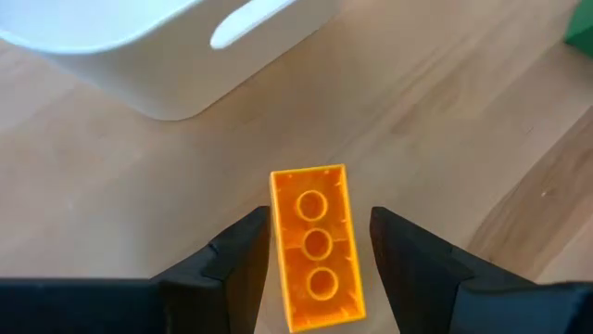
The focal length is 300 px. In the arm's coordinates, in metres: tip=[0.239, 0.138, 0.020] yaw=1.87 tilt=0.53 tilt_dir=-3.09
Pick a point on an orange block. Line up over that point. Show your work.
Orange block: pixel (315, 246)
Where the gripper would land: (324, 222)
Offset right in the picture ≈ -0.004 m
Offset up in the picture ≈ -0.009 m
Picture right, in the arm's axes = (cos(yaw), sin(yaw)) = (cos(1.87), sin(1.87)) = (-0.295, 0.956)
Picture up, in the arm's axes = (-sin(yaw), cos(yaw)) = (-0.956, -0.295)
Move = offset right × picture right + offset up × picture up = -0.004 × (-0.295, 0.956) + (-0.009) × (-0.956, -0.295) = (0.010, -0.001) m
Goal = tip + move = (0.239, 0.138) + (0.010, -0.001) = (0.249, 0.137) m
Distance to move = √(0.010² + (-0.001)²) = 0.010 m
Already lined up (within 0.02 m)? 0.010 < 0.02, so yes
